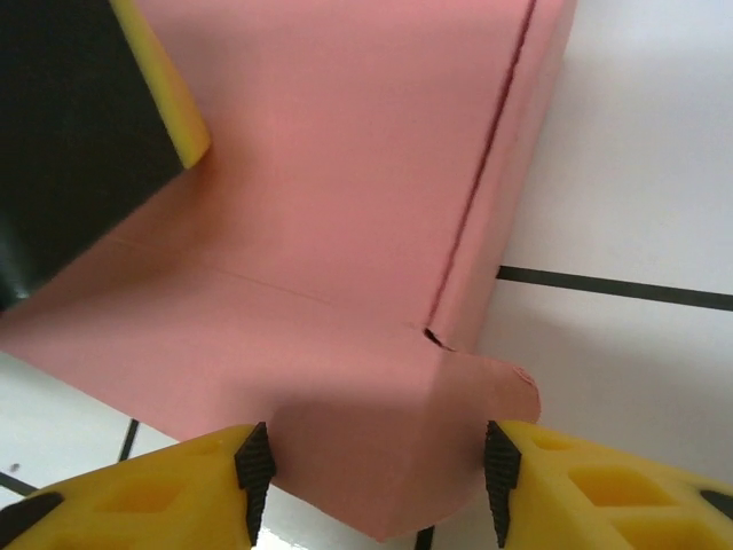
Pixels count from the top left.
In camera coordinates, the point at (419,252) has a depth of 8.7 centimeters.
In this image, the depth of the point at (308,124) is roughly 10.2 centimeters.
The distance from the camera to the point at (434,376) comes out to 8.2 centimeters.
From the point at (310,403) to the point at (277,379) it is 0.9 centimeters.
The point at (419,252) and the point at (417,274) sit about 0.4 centimeters from each other.
